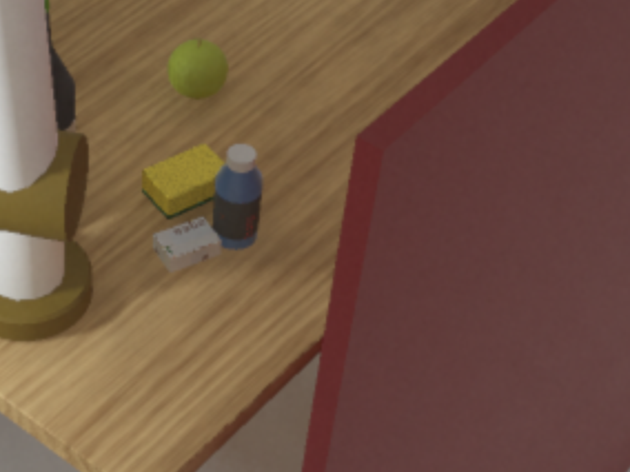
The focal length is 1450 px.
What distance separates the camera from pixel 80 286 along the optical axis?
4.816ft

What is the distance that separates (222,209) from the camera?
1.540 meters

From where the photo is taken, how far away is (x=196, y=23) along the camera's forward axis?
1.854m

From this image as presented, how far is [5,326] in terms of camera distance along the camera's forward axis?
1434mm

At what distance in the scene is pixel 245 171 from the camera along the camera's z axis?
4.952 feet
